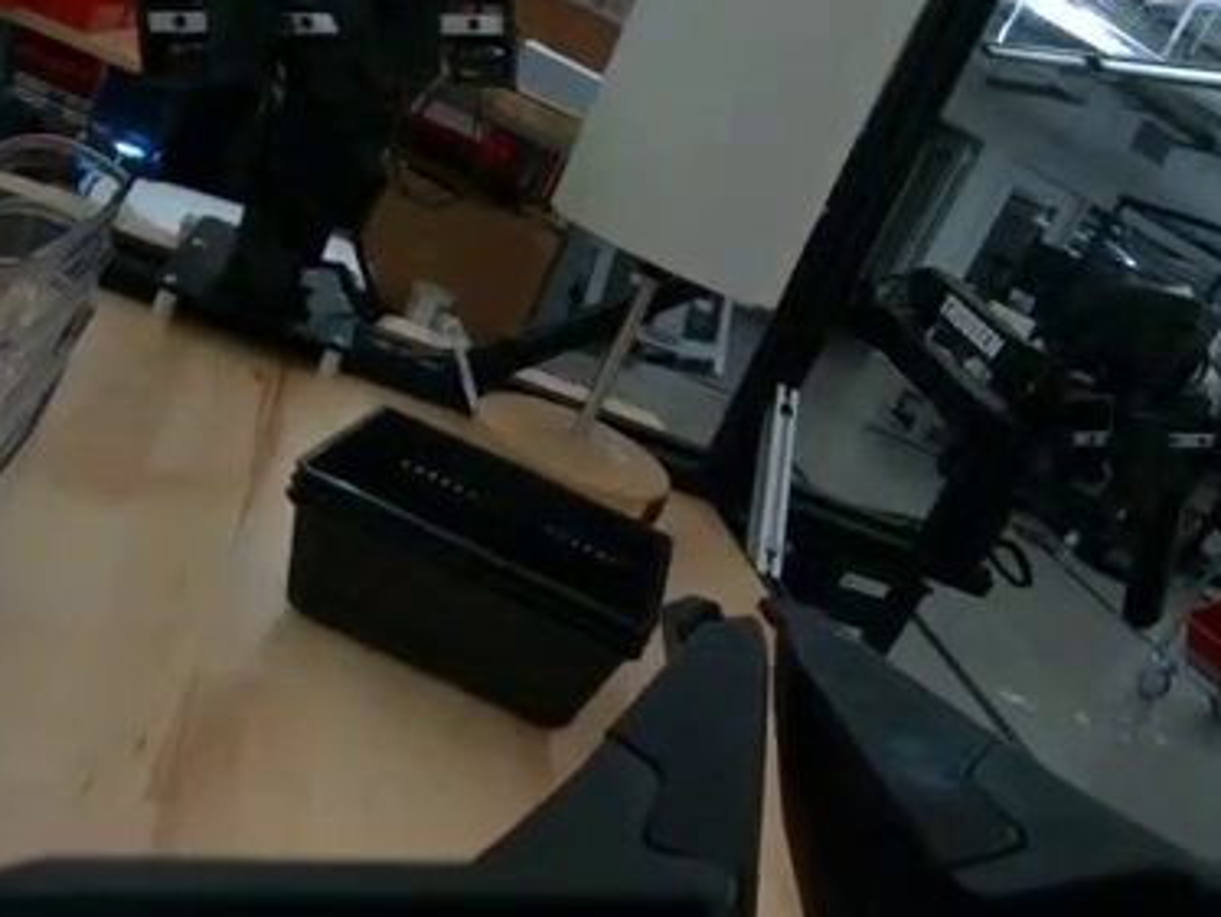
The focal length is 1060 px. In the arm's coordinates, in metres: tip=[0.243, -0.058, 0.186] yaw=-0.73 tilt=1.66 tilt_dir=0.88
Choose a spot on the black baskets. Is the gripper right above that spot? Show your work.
Black baskets: pixel (484, 559)
Where the gripper would land: below the image
Error right in the image: about -0.041 m
Error up in the image: about 0.300 m
Image right, in the arm's axes = (cos(yaw), sin(yaw)) = (cos(-0.73), sin(-0.73)) = (0.745, -0.667)
Image up, in the arm's axes = (-sin(yaw), cos(yaw)) = (0.667, 0.745)
Move = error right * image right + error up * image up = -0.041 * (0.745, -0.667) + 0.300 * (0.667, 0.745) = (0.170, 0.251) m
Target = tip + move = (0.243, -0.058) + (0.170, 0.251) = (0.413, 0.193) m
Distance to move = sqrt(0.170^2 + 0.251^2) = 0.303 m
Lined up (within 0.02 m)? 0.303 >= 0.02, so no
